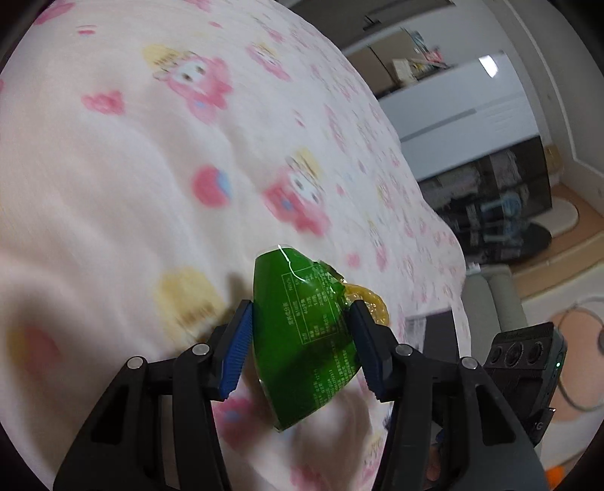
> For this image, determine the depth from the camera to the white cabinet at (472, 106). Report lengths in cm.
123.7 cm
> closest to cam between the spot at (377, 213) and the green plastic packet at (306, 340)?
The green plastic packet at (306, 340)
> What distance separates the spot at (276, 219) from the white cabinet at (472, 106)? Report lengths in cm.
209.9 cm
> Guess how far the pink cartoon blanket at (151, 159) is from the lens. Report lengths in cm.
10.3 cm
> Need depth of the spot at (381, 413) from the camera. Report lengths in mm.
236 mm
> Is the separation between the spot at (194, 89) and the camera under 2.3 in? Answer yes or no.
No
